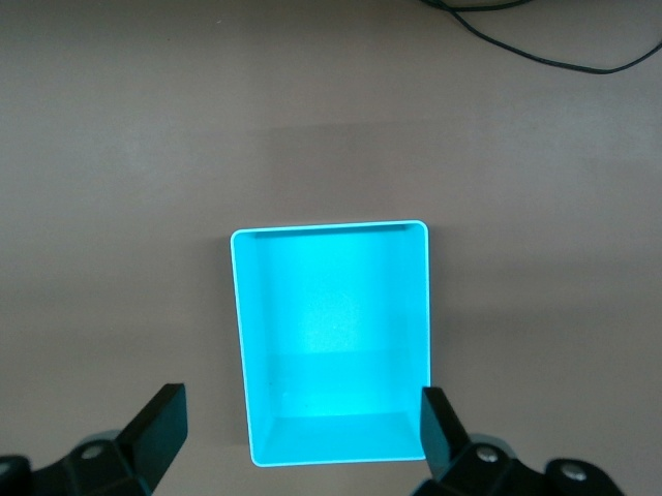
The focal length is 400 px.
What depth does the camera see the spot at pixel (x=343, y=52) at? Report lengths in centimetres. Roughly is fine. Spell it out.
=> Fifty-four centimetres
How far off is the spot at pixel (x=119, y=304) from whoever took this picture? Report lengths in centimetres. Roughly is fine. Spell it out.
=> Fifty-nine centimetres
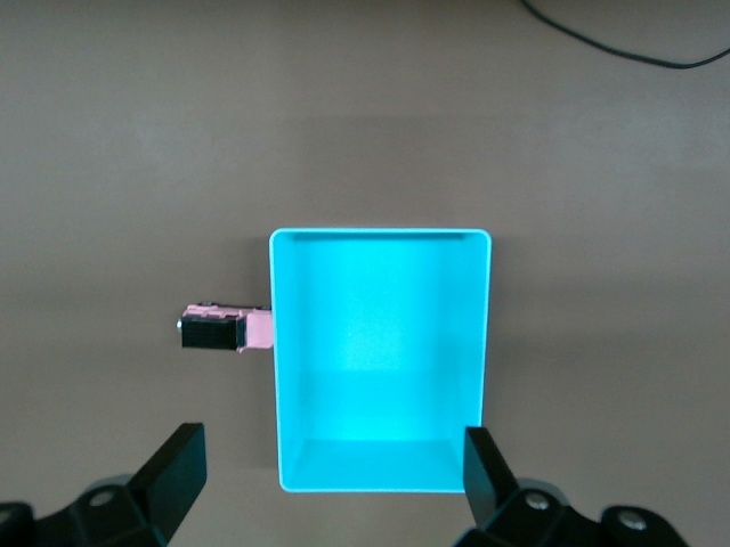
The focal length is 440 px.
What depth does the camera see the spot at pixel (x=318, y=182) at? Report lengths in centimetres. Roughly is fine. Spell it out.
=> Fifty-five centimetres
How far off is the spot at pixel (x=665, y=180) from whoever took this picture? Report lengths in centimetres. Roughly is fine. Spell it out.
=> Fifty-four centimetres
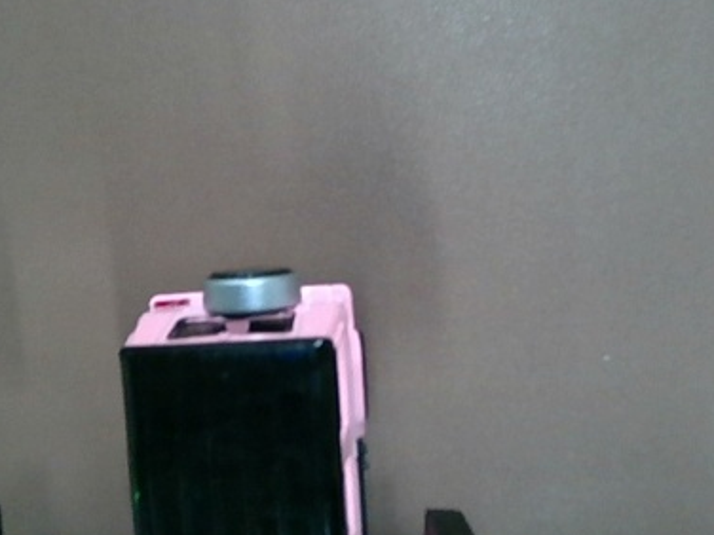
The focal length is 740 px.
What depth does the camera see the spot at pixel (x=225, y=327) at? Report lengths in centimetres. Roughly is fine. Spell it out.
=> Fourteen centimetres
How far off is the spot at pixel (x=321, y=370) from whoever took this picture? Report lengths in centimetres. Roughly is fine. Spell it out.
=> Thirteen centimetres
